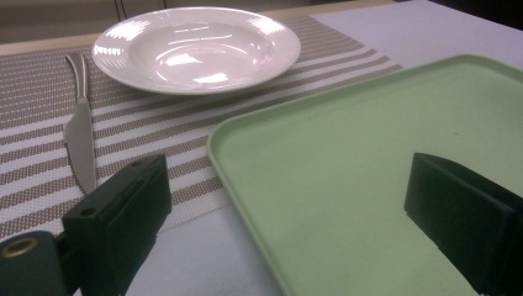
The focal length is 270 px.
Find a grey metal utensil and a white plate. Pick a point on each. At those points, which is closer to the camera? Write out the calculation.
Grey metal utensil: pixel (79, 126), depth: about 22.1 cm
White plate: pixel (195, 51), depth: about 32.2 cm
Depths: 22.1 < 32.2
Answer: grey metal utensil
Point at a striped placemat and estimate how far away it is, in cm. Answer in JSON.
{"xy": [149, 123], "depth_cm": 23.1}
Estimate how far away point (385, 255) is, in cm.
15.7
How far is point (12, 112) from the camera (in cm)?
23.5
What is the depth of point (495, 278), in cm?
6.3
